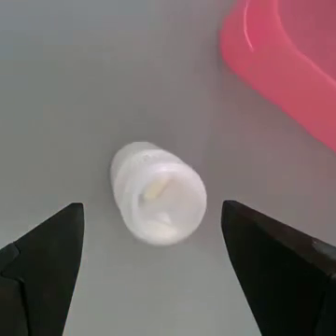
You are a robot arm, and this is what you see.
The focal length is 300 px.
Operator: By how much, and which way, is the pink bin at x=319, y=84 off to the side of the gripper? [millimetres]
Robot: In the left-right direction, the pink bin at x=319, y=84 is displaced from the claw by 78 mm to the right.
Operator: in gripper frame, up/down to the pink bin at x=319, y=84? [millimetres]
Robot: Measured in the wrist cam image, the pink bin at x=319, y=84's vertical distance from the end effector's aim line is 42 mm up.
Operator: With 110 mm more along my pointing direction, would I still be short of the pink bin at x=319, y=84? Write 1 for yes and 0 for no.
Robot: 0
